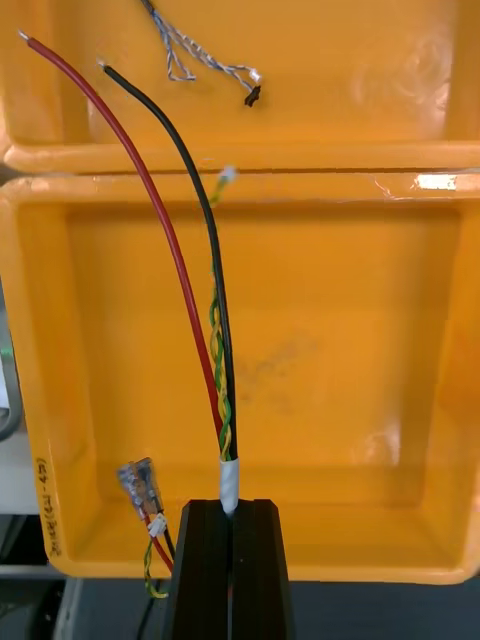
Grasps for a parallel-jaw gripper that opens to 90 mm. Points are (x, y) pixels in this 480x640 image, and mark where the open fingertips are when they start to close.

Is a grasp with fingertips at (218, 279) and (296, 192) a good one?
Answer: No

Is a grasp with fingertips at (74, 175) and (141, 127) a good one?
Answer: No

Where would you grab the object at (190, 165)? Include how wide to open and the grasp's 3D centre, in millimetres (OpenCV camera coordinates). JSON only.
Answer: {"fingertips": [[152, 169], [219, 132]], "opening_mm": 40, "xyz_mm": [-24, -87, 203]}

